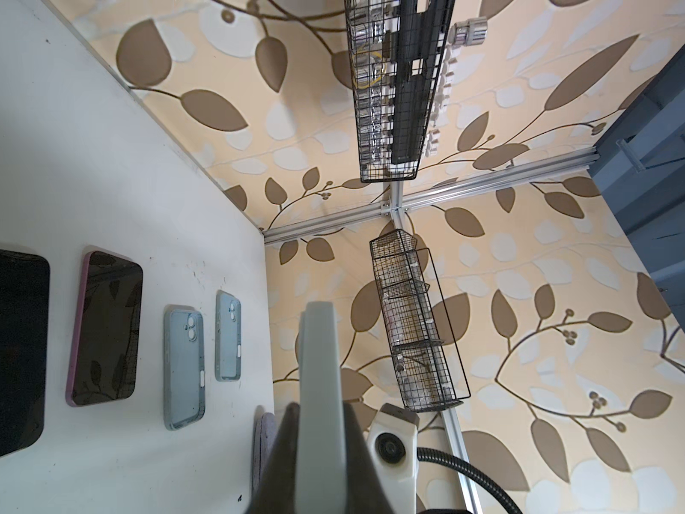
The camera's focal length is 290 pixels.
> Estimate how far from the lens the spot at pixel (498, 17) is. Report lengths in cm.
Depth: 46.1 cm.
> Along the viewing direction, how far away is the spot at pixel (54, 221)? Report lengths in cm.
26.2 cm.
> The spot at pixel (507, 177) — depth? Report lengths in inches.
Somewhere near 33.2 in.
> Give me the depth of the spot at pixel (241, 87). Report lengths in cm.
47.0 cm.
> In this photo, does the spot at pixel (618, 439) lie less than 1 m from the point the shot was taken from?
Yes
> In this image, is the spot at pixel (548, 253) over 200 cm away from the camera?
No
